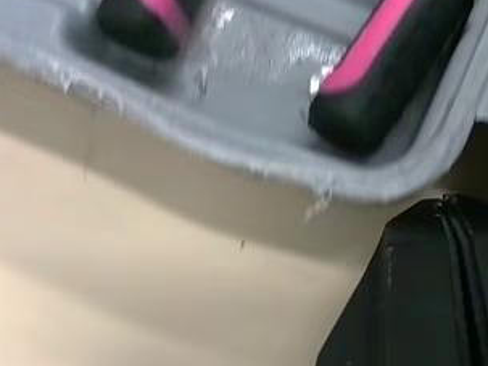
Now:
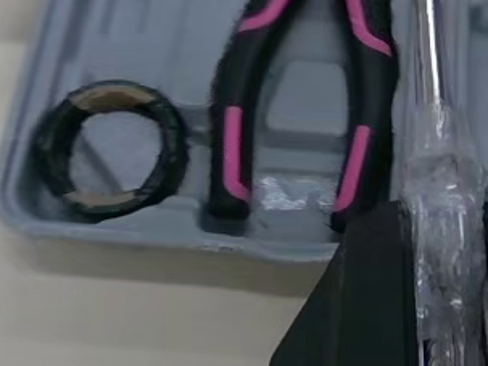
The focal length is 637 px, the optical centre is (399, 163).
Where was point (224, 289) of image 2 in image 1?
[93, 175]
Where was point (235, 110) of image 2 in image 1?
out of view
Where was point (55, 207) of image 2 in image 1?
out of view
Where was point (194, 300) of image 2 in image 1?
[35, 177]
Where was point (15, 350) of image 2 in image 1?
out of view
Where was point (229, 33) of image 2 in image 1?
out of view
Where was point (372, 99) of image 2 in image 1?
out of view
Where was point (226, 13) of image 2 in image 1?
out of view
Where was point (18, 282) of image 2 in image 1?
out of view
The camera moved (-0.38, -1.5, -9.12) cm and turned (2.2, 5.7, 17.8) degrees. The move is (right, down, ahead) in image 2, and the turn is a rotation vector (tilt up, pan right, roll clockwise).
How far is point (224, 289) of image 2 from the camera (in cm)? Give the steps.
In image 1: (93, 175)
Lens distortion: small
Without the rotation = (93, 175) rotated by (-2.2, -5.7, -17.8) degrees = (34, 309)
Parallax in x = 34 - 224 = -190 px
Pixels from centre = 34 - 399 = -365 px
Depth = (focal length · move right - pixels from centre · move ahead) / parallax = (637 · (-0.38) - (-365) · (-9.12)) / (-190) = (-242.06 - 3328.8) / (-190) = -3570.86 / (-190) = 18.8 cm
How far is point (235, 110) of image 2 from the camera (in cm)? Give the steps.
In image 1: out of view, so can't triangulate
Depth ≈ 18.8 cm
